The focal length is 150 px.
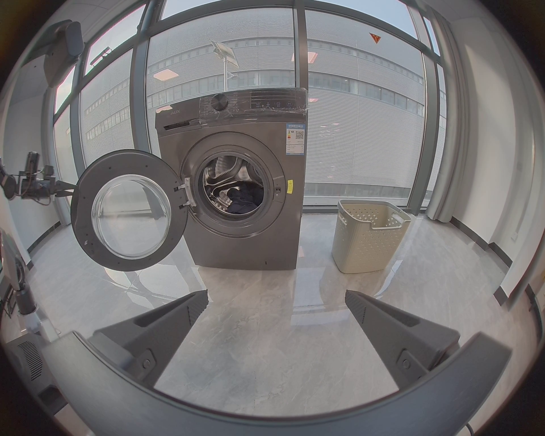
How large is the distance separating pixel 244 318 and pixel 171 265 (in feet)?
1.968

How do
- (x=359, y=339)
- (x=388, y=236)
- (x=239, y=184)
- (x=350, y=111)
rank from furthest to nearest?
(x=350, y=111) > (x=239, y=184) > (x=388, y=236) > (x=359, y=339)

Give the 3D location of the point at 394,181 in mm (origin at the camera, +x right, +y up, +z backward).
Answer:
(1338, 395, -1322)

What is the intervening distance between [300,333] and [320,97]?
1.512 m

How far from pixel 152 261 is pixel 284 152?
0.685 metres

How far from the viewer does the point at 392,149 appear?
114.0 centimetres

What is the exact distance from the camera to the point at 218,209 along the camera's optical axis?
698 mm

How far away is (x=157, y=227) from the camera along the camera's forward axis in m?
0.492

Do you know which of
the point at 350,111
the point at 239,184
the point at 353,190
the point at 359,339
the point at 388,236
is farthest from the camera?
the point at 353,190

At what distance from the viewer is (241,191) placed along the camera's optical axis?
31.08 inches

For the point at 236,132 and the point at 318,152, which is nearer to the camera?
the point at 236,132

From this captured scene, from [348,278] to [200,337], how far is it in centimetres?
77.7

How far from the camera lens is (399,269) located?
2.393 feet

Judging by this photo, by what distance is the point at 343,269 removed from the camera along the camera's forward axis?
2.456 ft

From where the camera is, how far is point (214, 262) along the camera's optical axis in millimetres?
777

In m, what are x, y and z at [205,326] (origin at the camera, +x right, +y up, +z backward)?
(-0.294, -0.468, -0.504)

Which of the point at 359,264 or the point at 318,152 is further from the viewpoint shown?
the point at 318,152

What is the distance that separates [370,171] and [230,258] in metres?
1.472

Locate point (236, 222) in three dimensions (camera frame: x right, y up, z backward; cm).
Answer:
(-16.8, -2.6, -65.1)

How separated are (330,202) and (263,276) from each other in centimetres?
107.2

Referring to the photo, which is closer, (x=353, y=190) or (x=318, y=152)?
(x=318, y=152)

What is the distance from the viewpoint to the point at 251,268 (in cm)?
78.5

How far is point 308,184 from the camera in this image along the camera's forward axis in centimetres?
134.5
